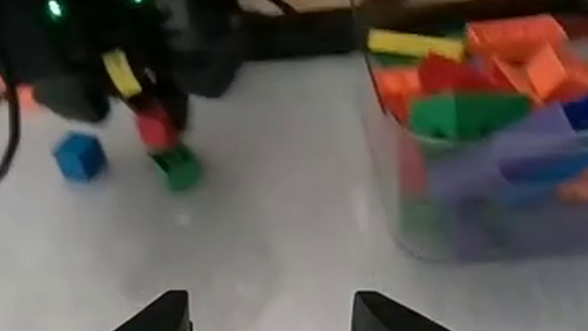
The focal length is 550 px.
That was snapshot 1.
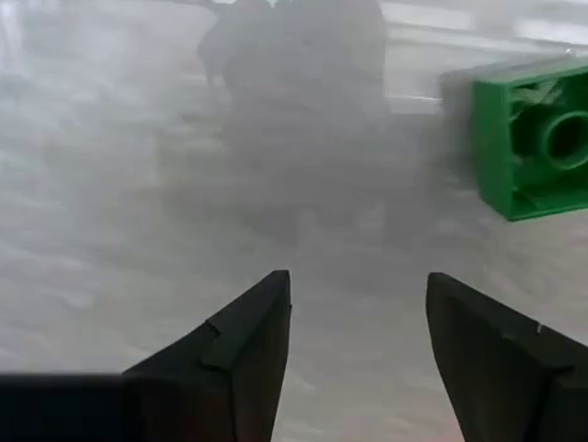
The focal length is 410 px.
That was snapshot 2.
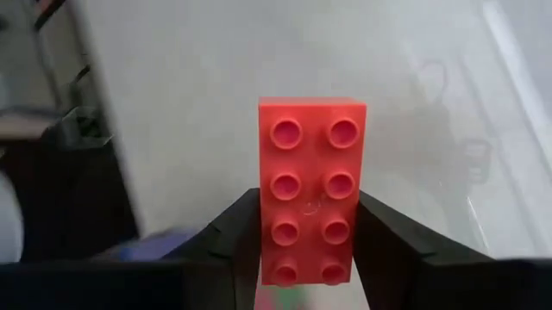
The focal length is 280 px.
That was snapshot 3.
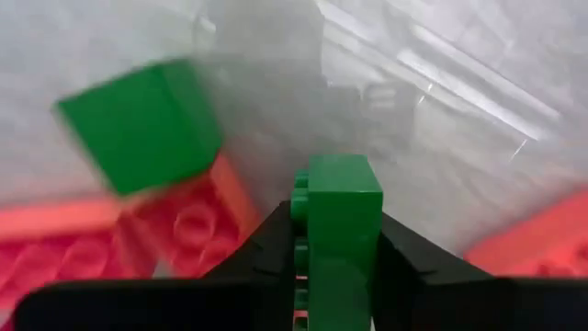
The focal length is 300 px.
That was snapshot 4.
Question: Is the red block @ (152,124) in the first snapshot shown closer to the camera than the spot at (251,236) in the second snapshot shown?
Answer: Nope.

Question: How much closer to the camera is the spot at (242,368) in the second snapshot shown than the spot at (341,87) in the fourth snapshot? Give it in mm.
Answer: 42 mm.

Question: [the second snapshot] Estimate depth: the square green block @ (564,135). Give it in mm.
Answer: 98 mm.

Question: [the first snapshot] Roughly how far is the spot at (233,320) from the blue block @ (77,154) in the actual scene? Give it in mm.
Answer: 201 mm.

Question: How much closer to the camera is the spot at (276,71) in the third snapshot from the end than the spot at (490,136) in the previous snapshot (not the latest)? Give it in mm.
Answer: 86 mm.

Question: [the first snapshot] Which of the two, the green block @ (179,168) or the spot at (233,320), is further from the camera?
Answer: The green block @ (179,168).

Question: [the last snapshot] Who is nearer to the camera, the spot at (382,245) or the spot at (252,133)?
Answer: The spot at (382,245).

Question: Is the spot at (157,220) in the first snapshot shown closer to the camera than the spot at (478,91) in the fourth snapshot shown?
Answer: Nope.

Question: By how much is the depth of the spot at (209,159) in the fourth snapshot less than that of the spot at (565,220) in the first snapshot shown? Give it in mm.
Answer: 268 mm.

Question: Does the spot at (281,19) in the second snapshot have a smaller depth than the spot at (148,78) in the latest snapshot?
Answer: Nope.

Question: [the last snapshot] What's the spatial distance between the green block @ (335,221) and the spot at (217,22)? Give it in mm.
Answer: 72 mm.

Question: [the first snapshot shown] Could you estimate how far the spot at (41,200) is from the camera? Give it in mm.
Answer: 445 mm.

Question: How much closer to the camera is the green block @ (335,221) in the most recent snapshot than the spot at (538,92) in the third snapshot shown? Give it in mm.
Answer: 97 mm.

